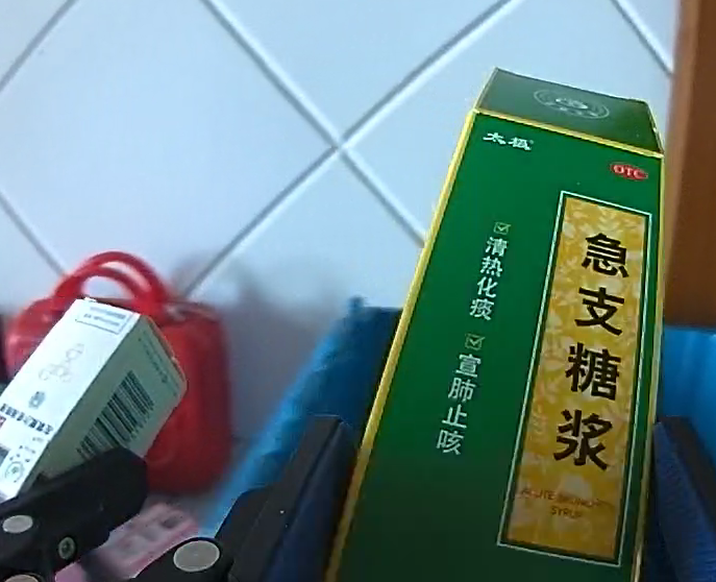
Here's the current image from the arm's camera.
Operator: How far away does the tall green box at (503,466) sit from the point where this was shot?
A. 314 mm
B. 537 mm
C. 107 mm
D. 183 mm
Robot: C.
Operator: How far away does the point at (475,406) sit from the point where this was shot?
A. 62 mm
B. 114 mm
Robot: B.
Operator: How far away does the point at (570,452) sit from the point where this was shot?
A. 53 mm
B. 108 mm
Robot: B.
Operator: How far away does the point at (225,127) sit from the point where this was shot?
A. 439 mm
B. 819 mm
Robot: B.
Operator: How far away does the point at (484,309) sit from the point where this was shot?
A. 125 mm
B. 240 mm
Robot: A.
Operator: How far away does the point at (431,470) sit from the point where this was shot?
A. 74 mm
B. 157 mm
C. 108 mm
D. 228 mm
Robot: C.
